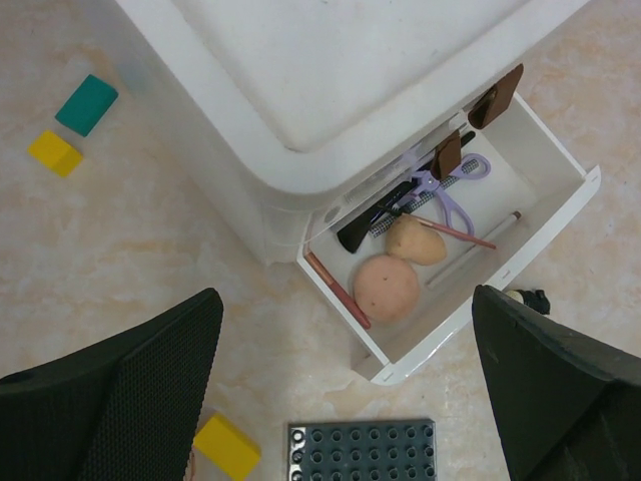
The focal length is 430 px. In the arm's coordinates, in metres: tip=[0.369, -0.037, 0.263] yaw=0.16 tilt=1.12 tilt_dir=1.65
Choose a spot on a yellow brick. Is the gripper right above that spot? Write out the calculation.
Yellow brick: pixel (51, 150)
Going straight down, the gripper lands at: (301, 327)
Gap right in the picture ≈ -0.210 m
Gap up in the picture ≈ 0.137 m
Picture right, in the arm's axes = (cos(yaw), sin(yaw)) = (cos(0.16), sin(0.16)) = (0.987, 0.159)
Picture up, in the arm's axes = (-sin(yaw), cos(yaw)) = (-0.159, 0.987)
Move = gap right · picture right + gap up · picture up = -0.210 · (0.987, 0.159) + 0.137 · (-0.159, 0.987) = (-0.229, 0.102) m
Goal = tip + move = (0.369, -0.037) + (-0.229, 0.102) = (0.140, 0.065) m
Length of the move = √((-0.229)² + 0.102²) = 0.251 m
Lined up (within 0.02 m)? 0.251 ≥ 0.02, so no
